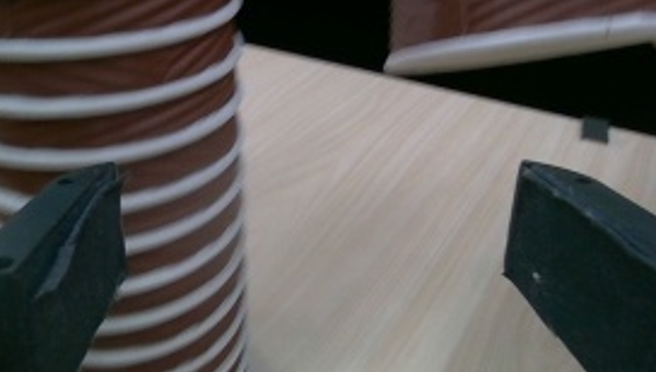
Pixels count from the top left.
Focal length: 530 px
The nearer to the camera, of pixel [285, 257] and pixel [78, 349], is pixel [78, 349].
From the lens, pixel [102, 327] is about 0.15 m away.
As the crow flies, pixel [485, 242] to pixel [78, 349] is 0.28 m.
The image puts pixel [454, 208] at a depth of 0.35 m.
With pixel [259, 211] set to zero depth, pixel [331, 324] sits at -0.07 m.
